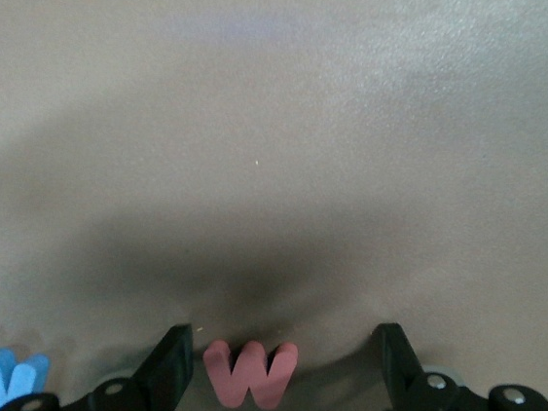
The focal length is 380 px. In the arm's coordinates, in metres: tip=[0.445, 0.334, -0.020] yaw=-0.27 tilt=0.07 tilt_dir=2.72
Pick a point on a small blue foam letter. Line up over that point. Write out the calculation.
Small blue foam letter: pixel (22, 378)
Spot straight below the gripper: (286, 334)
Offset right in the picture ≈ -0.101 m
Offset up in the picture ≈ -0.007 m
Picture right, in the arm's axes = (cos(yaw), sin(yaw)) = (cos(-0.27), sin(-0.27)) = (0.964, -0.267)
Picture up, in the arm's axes = (-sin(yaw), cos(yaw)) = (0.267, 0.964)
Move = offset right · picture right + offset up · picture up = -0.101 · (0.964, -0.267) + (-0.007) · (0.267, 0.964) = (-0.099, 0.020) m
New position = tip + move = (0.445, 0.334) + (-0.099, 0.020) = (0.346, 0.354) m
Distance to move = √((-0.099)² + 0.020²) = 0.101 m
Already lined up (within 0.02 m)? 0.101 ≥ 0.02, so no
